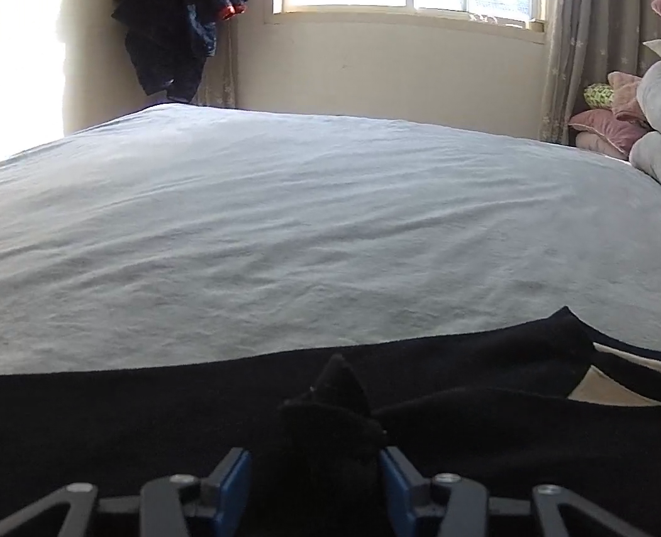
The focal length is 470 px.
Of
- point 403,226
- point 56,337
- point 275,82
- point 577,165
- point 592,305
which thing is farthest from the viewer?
point 275,82

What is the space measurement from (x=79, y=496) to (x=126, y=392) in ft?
0.434

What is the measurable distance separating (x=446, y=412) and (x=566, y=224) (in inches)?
16.41

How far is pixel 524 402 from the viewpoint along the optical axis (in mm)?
188

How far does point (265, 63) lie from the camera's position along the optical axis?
2.326m

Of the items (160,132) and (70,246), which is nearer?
(70,246)

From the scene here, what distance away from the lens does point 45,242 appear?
393mm

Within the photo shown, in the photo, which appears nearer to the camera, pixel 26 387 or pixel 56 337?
pixel 26 387

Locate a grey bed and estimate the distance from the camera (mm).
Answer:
[255,231], 409 mm

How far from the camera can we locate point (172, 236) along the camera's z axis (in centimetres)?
40.1

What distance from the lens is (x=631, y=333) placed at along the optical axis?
0.283 m

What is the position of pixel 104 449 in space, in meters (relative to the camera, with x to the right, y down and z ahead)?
(-0.094, 0.072, 0.169)

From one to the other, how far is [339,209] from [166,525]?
42.2cm

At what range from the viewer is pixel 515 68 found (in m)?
2.032

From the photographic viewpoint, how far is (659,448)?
165mm

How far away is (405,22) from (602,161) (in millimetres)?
1433

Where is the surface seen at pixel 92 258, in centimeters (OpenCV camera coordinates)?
(-19.5, -1.4, 35.4)

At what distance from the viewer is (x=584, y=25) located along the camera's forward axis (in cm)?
172.2
